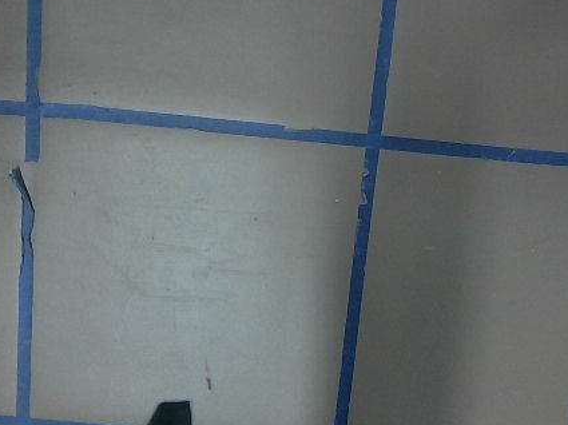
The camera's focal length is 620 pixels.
The estimated depth of the surface at (100,284) from the camera is 18.5 inches.
Measured in 3D, the distance from the surface at (100,284) to the surface at (449,78) is 11.6 inches.
The range from the camera to the surface at (270,28) is 16.9 inches.
In this image, the depth of the surface at (99,368) is roughly 19.0 inches.
Looking through the camera, the surface at (107,226) is about 18.1 inches away.
Seen from the camera, the surface at (449,78) lies at a depth of 16.9 inches.
